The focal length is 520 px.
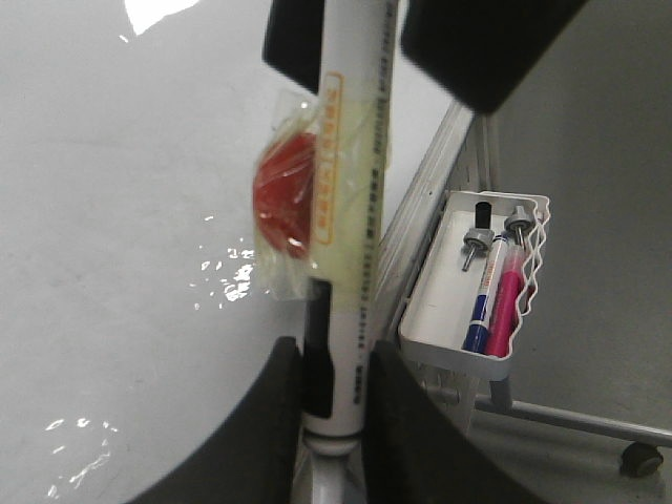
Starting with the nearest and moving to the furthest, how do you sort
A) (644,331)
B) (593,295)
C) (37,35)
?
1. (37,35)
2. (644,331)
3. (593,295)

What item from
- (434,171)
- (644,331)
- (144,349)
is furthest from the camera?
(644,331)

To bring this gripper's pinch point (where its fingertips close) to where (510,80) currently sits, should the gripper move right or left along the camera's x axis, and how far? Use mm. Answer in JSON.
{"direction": "right", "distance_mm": 31}

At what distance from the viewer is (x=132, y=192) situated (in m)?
0.204

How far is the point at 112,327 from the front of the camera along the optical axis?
0.582 ft

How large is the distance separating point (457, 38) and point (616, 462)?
4.034ft

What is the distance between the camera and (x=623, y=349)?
1231 millimetres

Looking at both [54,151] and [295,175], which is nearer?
[295,175]

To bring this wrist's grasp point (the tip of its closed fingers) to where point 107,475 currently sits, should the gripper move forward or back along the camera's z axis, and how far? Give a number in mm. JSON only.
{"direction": "forward", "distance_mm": 41}

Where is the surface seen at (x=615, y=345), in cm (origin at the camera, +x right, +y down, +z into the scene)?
(66.4, 27.3, 124.2)

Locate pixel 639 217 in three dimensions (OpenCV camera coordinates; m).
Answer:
(0.892, -0.039, 1.537)

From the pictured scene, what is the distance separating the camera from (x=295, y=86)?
0.947 feet

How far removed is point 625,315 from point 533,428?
39.2cm

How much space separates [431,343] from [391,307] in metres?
0.171

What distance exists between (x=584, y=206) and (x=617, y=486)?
860 millimetres

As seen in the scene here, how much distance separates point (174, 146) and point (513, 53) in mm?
169

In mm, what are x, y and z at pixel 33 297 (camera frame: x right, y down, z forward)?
(-97, 21, 168)

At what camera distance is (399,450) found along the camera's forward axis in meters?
0.074

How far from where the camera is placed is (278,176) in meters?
0.109

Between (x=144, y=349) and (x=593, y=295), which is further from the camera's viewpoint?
(x=593, y=295)

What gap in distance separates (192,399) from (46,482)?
0.157 ft

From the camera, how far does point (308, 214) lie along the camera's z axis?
0.361 ft

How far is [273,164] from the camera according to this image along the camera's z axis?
0.110m

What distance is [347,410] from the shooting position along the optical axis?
3.99 inches

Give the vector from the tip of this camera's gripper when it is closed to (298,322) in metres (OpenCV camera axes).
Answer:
(-0.016, 0.006, 0.103)

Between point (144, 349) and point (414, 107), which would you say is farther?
point (414, 107)

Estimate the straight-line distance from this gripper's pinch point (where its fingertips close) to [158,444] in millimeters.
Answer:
86
